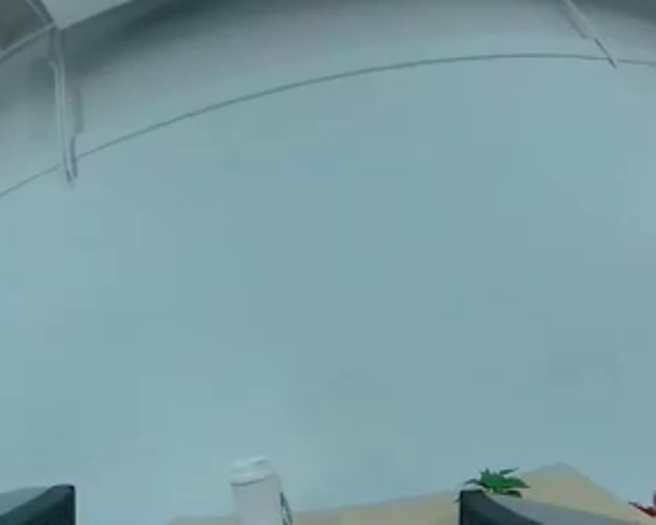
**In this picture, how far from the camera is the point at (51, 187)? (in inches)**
44.2 inches.

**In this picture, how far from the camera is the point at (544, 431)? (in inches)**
36.2 inches.

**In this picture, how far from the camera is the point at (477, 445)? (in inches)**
35.2 inches.

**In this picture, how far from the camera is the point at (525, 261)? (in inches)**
43.4 inches.

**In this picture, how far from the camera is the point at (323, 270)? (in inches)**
41.2 inches.

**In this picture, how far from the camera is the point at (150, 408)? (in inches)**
34.1 inches.

